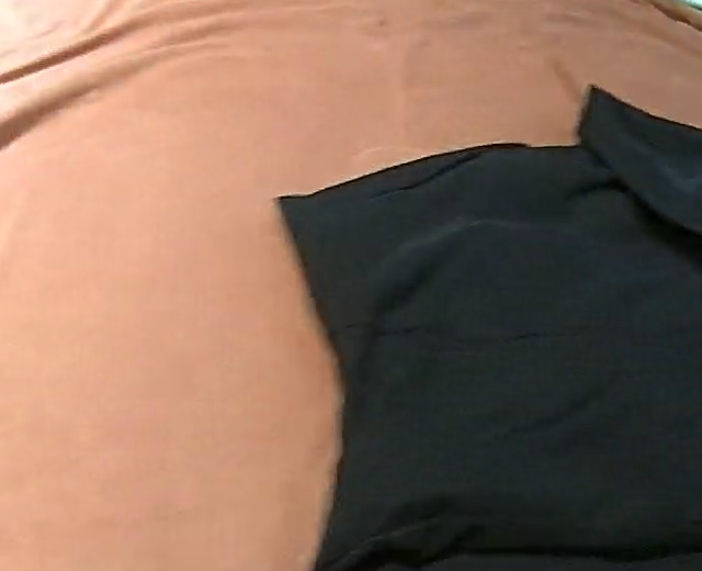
Depth to the spot at pixel (499, 221), please. 13.4 inches
Which is at a greater distance from the camera, the pointed collar at (680, 171) or the spot at pixel (11, 360)? the pointed collar at (680, 171)
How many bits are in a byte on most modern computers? Eight bits
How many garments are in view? There is one garment in view.
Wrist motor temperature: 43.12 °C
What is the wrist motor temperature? The wrist motor temperature is 43.12 °C.
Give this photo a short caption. Dark collared shirt on an orange-brown cloth
Range to the spot at pixel (465, 197)? 14.0 inches
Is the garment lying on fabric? Yes, it is.
